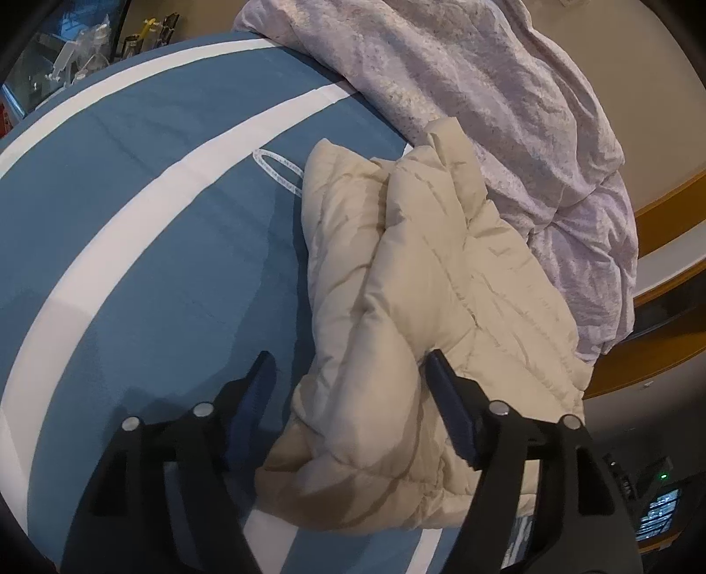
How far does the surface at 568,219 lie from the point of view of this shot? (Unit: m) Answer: I'd estimate 0.404 meters.
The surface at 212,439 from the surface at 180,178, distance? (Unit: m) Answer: Roughly 0.135 meters in a straight line.
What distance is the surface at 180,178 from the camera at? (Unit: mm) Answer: Roughly 123 millimeters.
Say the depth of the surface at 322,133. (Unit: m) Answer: Maybe 0.219 meters.
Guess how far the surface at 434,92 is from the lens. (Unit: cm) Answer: Roughly 28.8 centimeters.
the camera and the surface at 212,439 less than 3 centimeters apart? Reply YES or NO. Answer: NO
